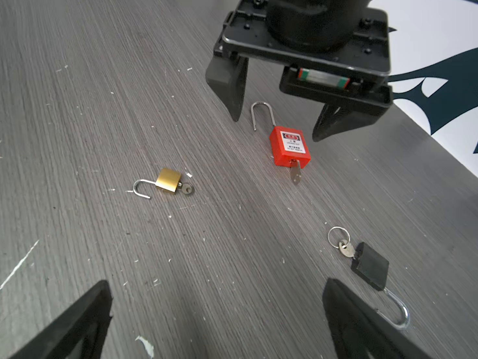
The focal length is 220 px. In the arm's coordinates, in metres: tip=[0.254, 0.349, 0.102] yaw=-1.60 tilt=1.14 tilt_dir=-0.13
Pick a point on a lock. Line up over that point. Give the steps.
Lock: pixel (290, 153)
Going straight down, the gripper lands at: (190, 316)
Gap right in the image ≈ 0.104 m
Gap up in the image ≈ 0.150 m
Image right, in the arm's axes = (cos(yaw), sin(yaw)) = (cos(-1.60), sin(-1.60)) = (-0.029, -1.000)
Image up, in the arm's axes = (-sin(yaw), cos(yaw)) = (1.000, -0.029)
Move = gap right × image right + gap up × image up = 0.104 × (-0.029, -1.000) + 0.150 × (1.000, -0.029) = (0.147, -0.108) m
Goal = tip + move = (0.254, 0.349) + (0.147, -0.108) = (0.401, 0.241) m
Distance to move = √(0.147² + (-0.108)²) = 0.182 m
Lined up before the move (within 0.02 m)? 0.182 ≥ 0.02, so no
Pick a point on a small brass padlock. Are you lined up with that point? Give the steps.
Small brass padlock: pixel (167, 182)
Going straight down, the gripper lands at: (190, 316)
Gap right in the image ≈ -0.032 m
Gap up in the image ≈ 0.101 m
Image right, in the arm's axes = (cos(yaw), sin(yaw)) = (cos(-1.60), sin(-1.60)) = (-0.029, -1.000)
Image up, in the arm's axes = (-sin(yaw), cos(yaw)) = (1.000, -0.029)
Move = gap right × image right + gap up × image up = -0.032 × (-0.029, -1.000) + 0.101 × (1.000, -0.029) = (0.102, 0.029) m
Goal = tip + move = (0.254, 0.349) + (0.102, 0.029) = (0.356, 0.378) m
Distance to move = √(0.102² + 0.029²) = 0.106 m
Lined up (within 0.02 m)? 0.106 ≥ 0.02, so no
